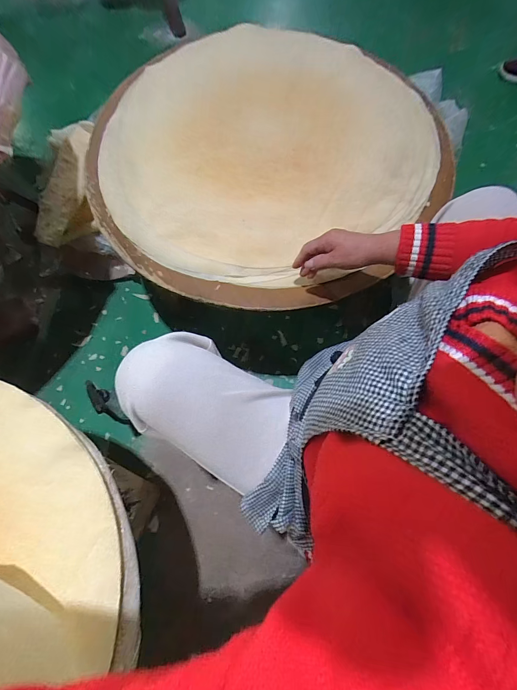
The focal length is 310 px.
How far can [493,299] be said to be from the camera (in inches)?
8.41

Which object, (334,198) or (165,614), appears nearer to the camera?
(334,198)

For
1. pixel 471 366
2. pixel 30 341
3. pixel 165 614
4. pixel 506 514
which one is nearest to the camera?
pixel 506 514

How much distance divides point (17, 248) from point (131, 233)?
636mm

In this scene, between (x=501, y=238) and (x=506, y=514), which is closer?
(x=506, y=514)

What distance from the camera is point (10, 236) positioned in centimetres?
93.9

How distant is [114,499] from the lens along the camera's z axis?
439mm

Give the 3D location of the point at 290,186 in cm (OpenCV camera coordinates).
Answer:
(6.0, -29.8, 58.8)

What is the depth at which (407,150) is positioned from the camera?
63.1 cm

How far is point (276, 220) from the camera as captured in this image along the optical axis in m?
0.574

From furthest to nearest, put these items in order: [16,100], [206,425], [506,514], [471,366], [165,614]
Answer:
[165,614] > [16,100] > [206,425] > [471,366] > [506,514]

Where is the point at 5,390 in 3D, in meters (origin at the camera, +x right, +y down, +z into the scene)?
(-0.374, 0.068, 0.462)

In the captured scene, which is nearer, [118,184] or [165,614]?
[118,184]

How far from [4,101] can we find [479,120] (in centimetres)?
137.6

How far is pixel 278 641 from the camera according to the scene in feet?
0.384

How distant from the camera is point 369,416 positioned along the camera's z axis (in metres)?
0.276

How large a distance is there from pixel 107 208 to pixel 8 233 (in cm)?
54.7

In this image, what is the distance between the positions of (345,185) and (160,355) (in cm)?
46.2

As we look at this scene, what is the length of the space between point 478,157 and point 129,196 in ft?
3.792

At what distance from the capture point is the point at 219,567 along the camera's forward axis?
0.696 m

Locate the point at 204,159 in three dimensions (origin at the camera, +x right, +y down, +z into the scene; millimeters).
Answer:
(-106, -365, 614)

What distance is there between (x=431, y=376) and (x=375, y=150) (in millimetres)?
572

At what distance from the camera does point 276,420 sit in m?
0.433
